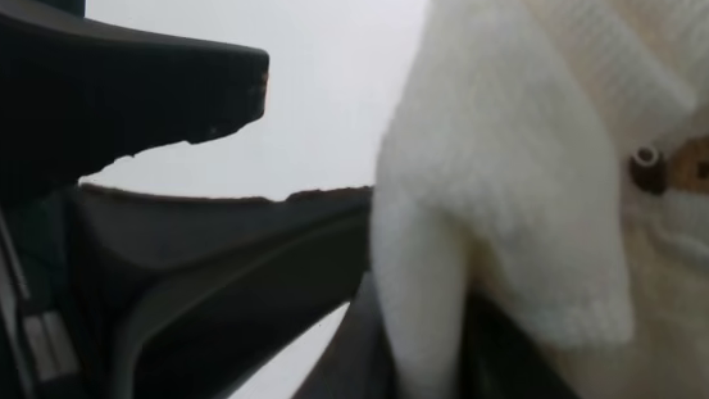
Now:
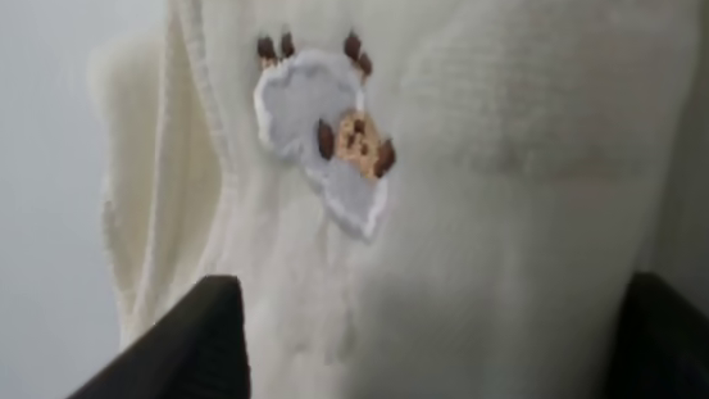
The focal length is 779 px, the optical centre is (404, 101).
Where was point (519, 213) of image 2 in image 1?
out of view
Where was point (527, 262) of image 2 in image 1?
out of view
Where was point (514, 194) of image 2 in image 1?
out of view
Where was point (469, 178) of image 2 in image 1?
out of view
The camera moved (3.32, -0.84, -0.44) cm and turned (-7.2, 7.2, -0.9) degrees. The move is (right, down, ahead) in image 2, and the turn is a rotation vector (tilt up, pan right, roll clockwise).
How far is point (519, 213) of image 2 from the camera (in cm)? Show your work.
Match in image 1: out of view, so can't triangulate
Depth ≈ 11.0 cm
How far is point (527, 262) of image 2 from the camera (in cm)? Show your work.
Match in image 1: out of view, so can't triangulate
Depth ≈ 11.1 cm
